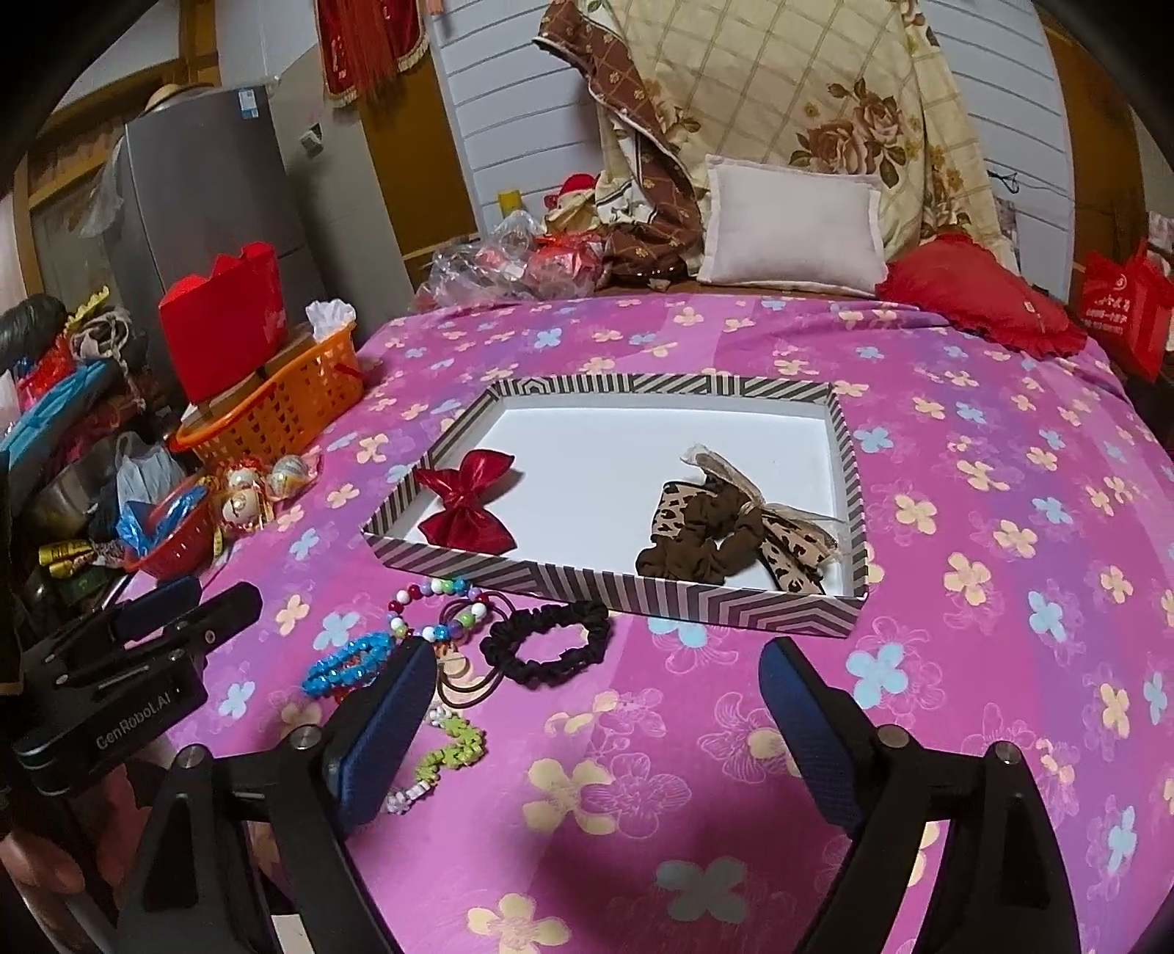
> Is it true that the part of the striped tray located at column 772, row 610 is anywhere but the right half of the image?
No
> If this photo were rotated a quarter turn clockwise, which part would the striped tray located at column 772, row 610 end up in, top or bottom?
Bottom
